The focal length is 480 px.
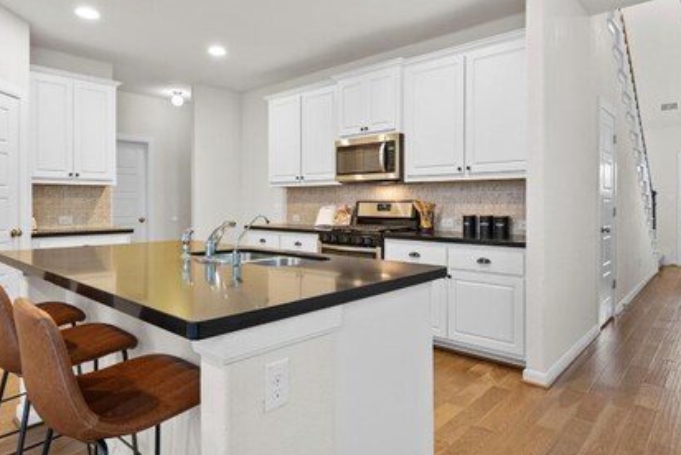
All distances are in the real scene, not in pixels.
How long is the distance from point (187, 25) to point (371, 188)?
7.69 feet

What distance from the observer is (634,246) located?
612 centimetres

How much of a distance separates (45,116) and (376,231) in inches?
131

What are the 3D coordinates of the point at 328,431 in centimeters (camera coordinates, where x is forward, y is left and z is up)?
(138, 3, -59)

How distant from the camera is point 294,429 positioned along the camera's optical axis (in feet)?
4.22

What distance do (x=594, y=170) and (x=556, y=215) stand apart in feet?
3.68

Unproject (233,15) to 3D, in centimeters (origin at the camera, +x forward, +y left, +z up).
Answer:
(396, 88, 174)

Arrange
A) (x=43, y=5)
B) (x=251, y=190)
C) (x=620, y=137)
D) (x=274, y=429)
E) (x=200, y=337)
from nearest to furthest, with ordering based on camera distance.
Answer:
(x=200, y=337) → (x=274, y=429) → (x=43, y=5) → (x=620, y=137) → (x=251, y=190)

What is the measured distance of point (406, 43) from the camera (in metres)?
4.68

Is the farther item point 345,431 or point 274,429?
point 345,431

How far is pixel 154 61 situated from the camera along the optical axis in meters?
5.18

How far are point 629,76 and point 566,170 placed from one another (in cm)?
348

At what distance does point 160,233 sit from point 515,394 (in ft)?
17.8

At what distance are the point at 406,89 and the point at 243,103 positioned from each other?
2978 mm

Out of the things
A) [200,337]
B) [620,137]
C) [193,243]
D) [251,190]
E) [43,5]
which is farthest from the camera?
[251,190]

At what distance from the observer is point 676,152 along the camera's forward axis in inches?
356

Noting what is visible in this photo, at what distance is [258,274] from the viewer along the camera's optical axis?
5.79 ft

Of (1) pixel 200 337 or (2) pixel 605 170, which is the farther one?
(2) pixel 605 170

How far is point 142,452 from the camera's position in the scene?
1967mm

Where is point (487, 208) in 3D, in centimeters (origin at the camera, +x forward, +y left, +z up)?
(429, -129, 16)

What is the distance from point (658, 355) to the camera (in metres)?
3.74

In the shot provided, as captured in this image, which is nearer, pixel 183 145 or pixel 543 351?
pixel 543 351

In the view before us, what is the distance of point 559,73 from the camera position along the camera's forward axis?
334 cm
